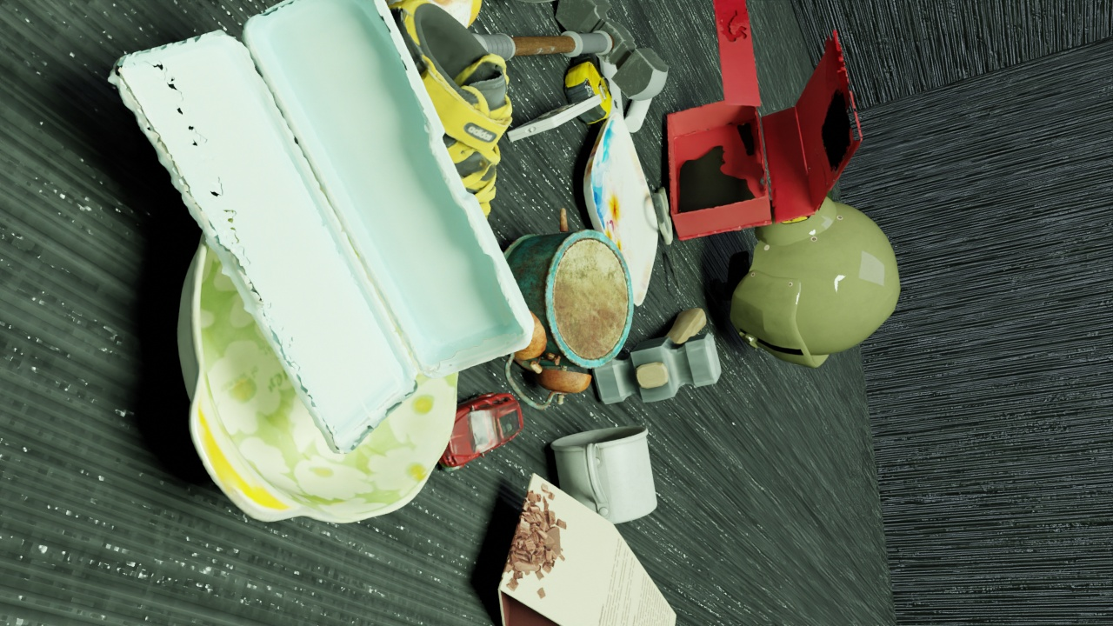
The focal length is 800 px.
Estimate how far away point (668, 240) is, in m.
1.040
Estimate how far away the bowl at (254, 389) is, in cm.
42.7
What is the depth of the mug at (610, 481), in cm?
66.9
